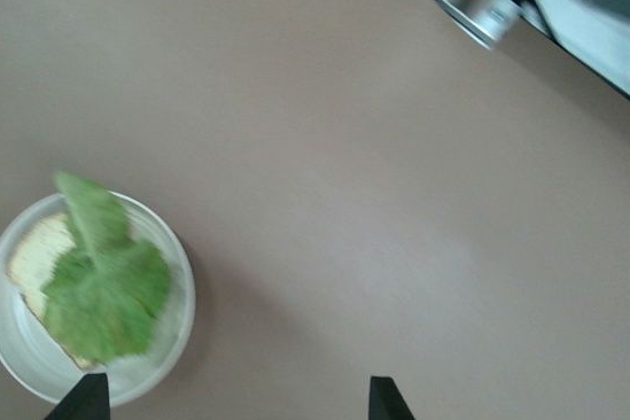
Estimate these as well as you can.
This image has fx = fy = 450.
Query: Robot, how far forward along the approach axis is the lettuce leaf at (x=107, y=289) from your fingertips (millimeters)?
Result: 228 millimeters
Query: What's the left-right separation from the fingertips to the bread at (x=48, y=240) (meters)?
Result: Left: 0.198 meters
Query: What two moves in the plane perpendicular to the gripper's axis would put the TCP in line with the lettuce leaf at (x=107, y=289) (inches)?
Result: Left: 5.2 inches / down: 0.9 inches
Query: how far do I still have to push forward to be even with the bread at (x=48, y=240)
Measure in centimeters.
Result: 25.8 centimeters
